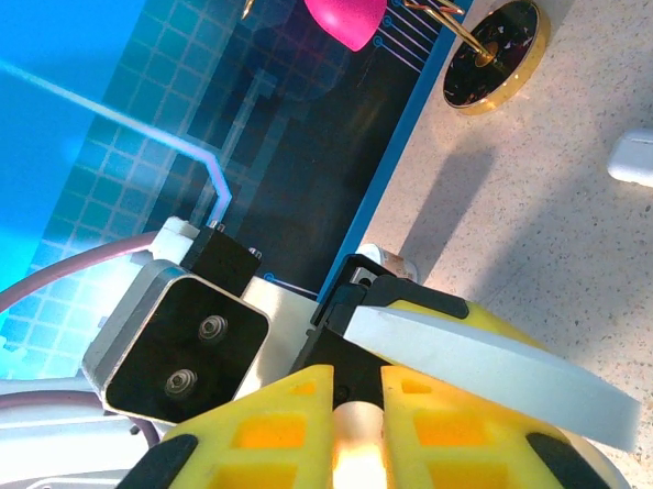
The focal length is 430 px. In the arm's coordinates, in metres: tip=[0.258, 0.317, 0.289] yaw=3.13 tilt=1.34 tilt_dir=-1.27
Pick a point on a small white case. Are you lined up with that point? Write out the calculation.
Small white case: pixel (651, 158)
Where the gripper would land if lowered vertically: right of the image
Offset right in the image ≈ 0.042 m (measured parallel to the ground, though from here the point appears left of the landing spot)
Offset up in the image ≈ 0.221 m
Image right, in the arm's axes = (cos(yaw), sin(yaw)) = (cos(3.13), sin(3.13)) = (-1.000, 0.012)
Image up, in the arm's axes = (-sin(yaw), cos(yaw)) = (-0.012, -1.000)
Move = offset right × image right + offset up × image up = 0.042 × (-1.000, 0.012) + 0.221 × (-0.012, -1.000) = (-0.045, -0.220) m
Target = tip + move = (0.258, 0.317) + (-0.045, -0.220) = (0.213, 0.097) m
Length of the move = √((-0.045)² + (-0.220)²) = 0.225 m
Lined up (within 0.02 m)? 0.225 ≥ 0.02, so no
